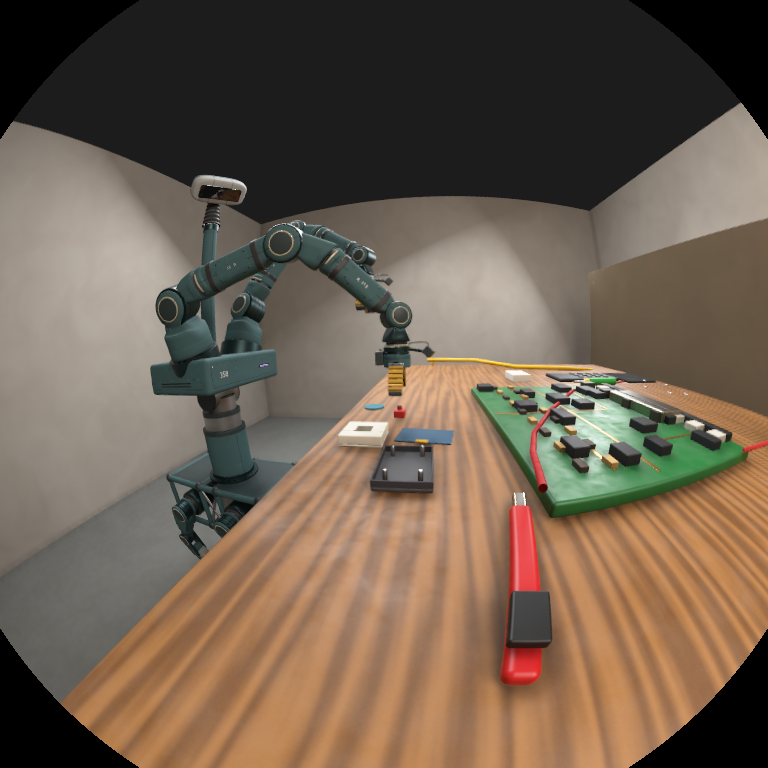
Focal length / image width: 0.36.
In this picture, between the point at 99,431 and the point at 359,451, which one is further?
the point at 99,431

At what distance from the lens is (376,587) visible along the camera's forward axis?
202mm

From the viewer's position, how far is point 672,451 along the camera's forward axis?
28.7 centimetres

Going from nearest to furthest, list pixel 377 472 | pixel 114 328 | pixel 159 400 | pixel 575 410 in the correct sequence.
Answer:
pixel 377 472 < pixel 575 410 < pixel 114 328 < pixel 159 400

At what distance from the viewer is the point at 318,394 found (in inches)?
128.36

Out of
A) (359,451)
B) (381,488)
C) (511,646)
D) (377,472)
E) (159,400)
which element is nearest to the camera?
(511,646)

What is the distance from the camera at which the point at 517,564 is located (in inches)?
7.44

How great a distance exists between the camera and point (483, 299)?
2.760 m

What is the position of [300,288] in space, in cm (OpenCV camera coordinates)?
(-100.4, -114.8, 305.9)

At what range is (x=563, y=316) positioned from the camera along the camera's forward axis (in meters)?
2.625

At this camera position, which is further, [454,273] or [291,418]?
[291,418]

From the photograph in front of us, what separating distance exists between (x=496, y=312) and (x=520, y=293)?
0.371m

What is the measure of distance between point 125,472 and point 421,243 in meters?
3.509

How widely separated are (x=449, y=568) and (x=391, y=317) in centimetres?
55.4

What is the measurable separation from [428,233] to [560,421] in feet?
9.266

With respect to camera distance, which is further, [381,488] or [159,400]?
[159,400]

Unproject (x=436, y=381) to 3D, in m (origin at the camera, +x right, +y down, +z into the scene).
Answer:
(0.242, -0.012, 1.249)

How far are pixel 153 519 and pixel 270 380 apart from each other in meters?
2.390

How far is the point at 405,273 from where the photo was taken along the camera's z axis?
2.844m

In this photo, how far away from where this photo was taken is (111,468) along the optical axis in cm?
117.6

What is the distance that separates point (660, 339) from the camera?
108.7 cm

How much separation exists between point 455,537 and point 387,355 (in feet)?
1.612

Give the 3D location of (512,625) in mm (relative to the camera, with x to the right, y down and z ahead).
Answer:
(87, 163, 120)
